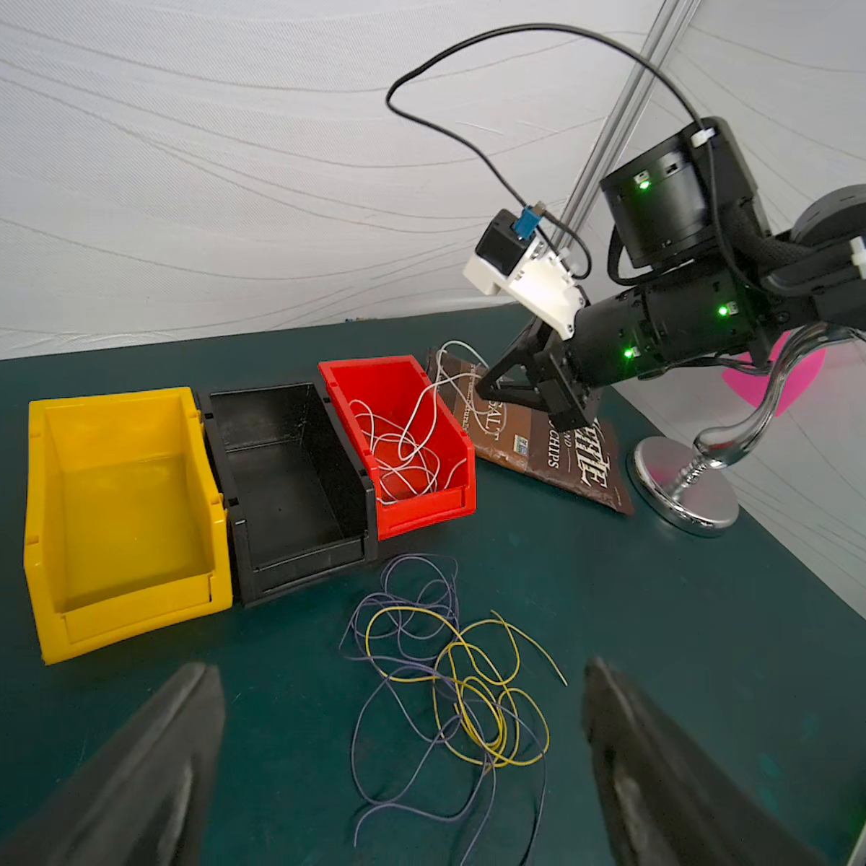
sideways offset the black bin @ [296, 485] vs gripper
Give it in inches. Roughly is fine.
Answer: 4 inches left
In the approach direction, what's the distance between the fingertips and the black bin @ [296, 485]? Give it in inches. Roughly is fine.
Answer: about 14 inches
How far do I need to slide sideways to line up with the yellow bin @ [128, 563]? Give it in inches. Roughly is fine.
Answer: 9 inches left
How far must the end effector move forward until its tips are level with the yellow bin @ [128, 563]? Give it in inches. Roughly is fine.
Answer: about 9 inches
